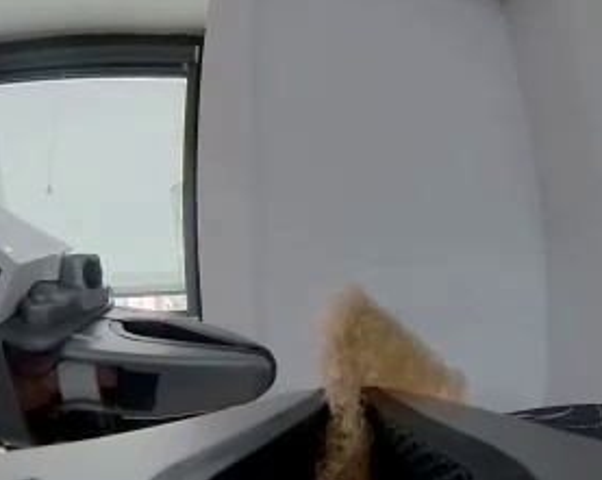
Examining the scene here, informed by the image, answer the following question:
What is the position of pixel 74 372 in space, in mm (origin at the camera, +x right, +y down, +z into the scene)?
(-105, 60, 133)

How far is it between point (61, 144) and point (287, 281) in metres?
0.999

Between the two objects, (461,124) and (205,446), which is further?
(461,124)

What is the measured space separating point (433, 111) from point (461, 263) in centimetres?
46.2

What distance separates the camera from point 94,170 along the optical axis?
1.092 meters

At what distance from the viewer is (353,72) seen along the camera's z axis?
0.827 meters

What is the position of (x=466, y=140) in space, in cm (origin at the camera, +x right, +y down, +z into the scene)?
(50.6, -31.2, 90.7)

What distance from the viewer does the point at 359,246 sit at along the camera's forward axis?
795 mm

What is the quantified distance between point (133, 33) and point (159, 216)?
0.633 metres

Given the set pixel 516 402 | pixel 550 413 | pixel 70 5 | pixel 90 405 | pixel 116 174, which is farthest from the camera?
pixel 116 174

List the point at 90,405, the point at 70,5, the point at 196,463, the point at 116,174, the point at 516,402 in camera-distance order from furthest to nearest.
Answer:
the point at 116,174 → the point at 516,402 → the point at 70,5 → the point at 90,405 → the point at 196,463

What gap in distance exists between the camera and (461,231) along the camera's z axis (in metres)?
0.877

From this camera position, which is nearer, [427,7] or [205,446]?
[205,446]

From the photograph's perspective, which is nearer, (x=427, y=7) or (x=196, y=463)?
(x=196, y=463)

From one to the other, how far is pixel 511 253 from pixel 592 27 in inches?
31.13

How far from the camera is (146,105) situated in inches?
43.57

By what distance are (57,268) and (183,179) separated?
0.876 m

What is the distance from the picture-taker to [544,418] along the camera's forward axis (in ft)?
1.708

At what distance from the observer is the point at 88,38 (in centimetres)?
90.4

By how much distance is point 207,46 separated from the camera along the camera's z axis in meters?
0.715

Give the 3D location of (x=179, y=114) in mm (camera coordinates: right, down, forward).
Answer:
(-448, -452, 1127)

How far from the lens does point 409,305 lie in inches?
32.23

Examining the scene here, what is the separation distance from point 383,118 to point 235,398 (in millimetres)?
839
